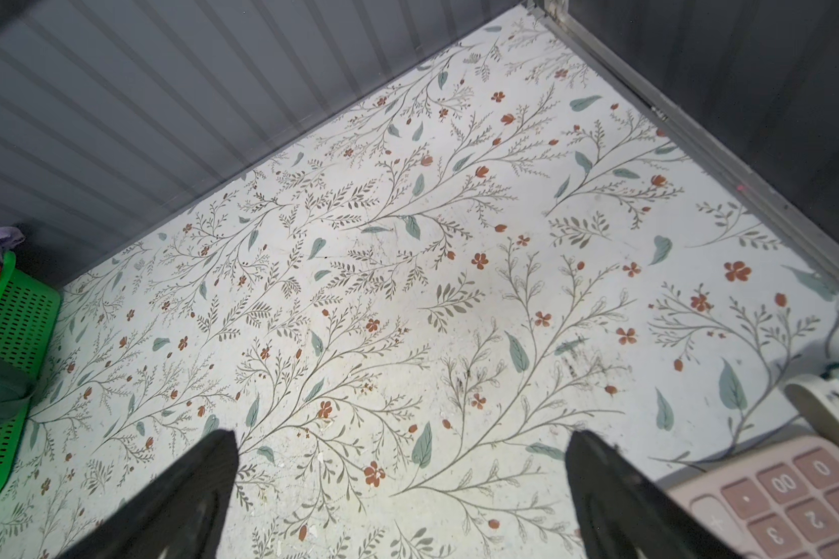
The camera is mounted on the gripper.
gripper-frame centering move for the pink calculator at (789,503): 22.2 centimetres right, then 11.8 centimetres down
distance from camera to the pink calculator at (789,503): 19.4 centimetres
